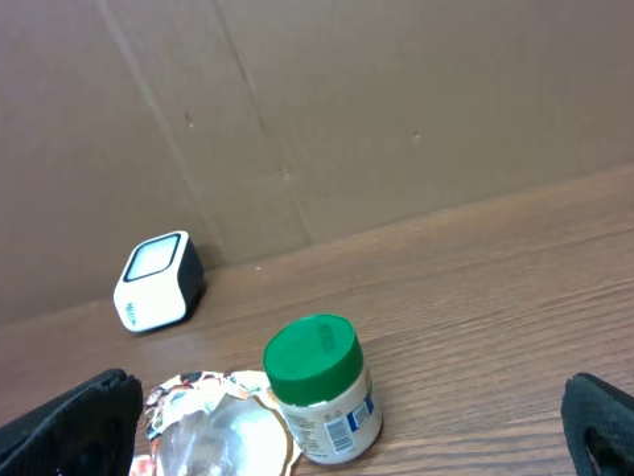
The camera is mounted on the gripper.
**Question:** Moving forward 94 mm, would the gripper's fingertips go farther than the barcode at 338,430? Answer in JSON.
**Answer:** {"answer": false}

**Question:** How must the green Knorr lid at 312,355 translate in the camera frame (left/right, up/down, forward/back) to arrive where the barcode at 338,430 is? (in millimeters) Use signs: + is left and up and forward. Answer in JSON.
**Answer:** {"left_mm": -17, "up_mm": -49, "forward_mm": -1}

